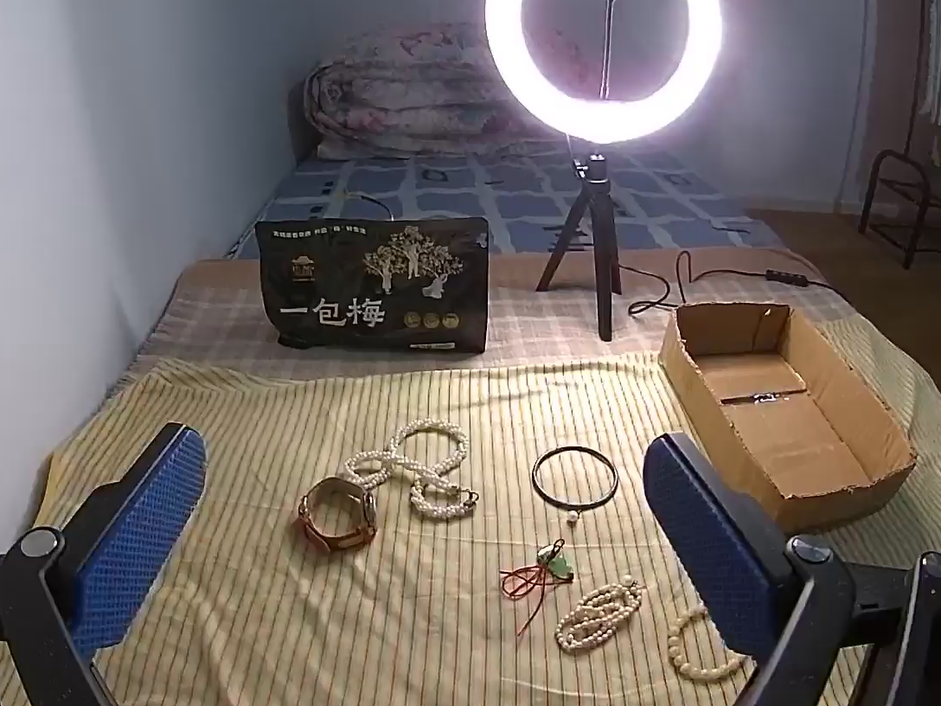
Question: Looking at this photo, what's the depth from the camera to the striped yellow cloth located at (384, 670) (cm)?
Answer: Depth: 26.5 centimetres.

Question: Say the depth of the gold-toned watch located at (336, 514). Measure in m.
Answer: Looks like 0.376 metres.

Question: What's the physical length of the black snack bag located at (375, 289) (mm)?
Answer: Around 238 millimetres, longest side.

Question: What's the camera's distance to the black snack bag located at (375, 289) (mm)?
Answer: Its depth is about 543 millimetres.

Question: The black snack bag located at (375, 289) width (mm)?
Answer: 136 millimetres wide.

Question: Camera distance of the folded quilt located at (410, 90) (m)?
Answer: Estimated at 1.231 metres.

